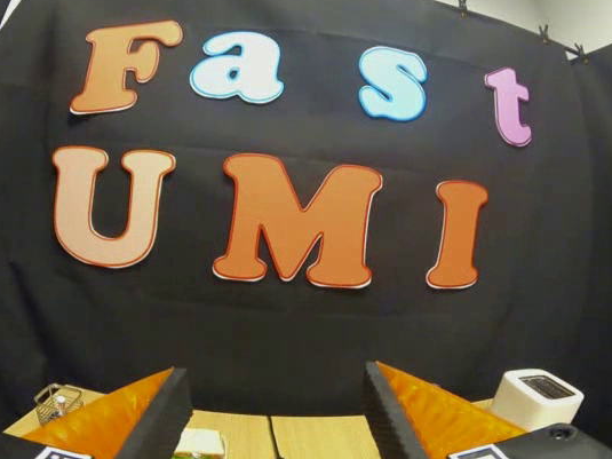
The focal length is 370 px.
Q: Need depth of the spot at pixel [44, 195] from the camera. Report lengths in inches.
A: around 28.6 in
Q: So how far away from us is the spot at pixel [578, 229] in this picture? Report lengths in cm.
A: around 84.7 cm
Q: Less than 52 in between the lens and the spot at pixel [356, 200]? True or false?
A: true
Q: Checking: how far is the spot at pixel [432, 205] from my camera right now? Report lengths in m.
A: around 0.849 m
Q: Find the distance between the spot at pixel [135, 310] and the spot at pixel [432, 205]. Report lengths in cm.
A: around 76.1 cm
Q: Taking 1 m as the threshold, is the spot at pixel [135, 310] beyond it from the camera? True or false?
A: false
